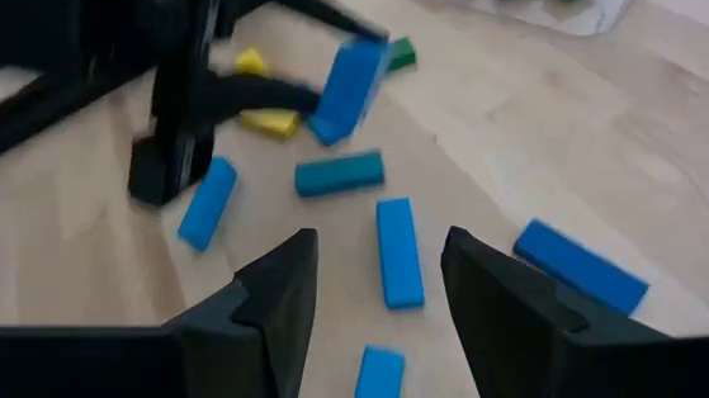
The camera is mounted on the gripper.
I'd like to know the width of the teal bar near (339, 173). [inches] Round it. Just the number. 1
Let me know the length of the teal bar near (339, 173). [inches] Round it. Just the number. 3
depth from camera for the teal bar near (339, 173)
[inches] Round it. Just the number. 13
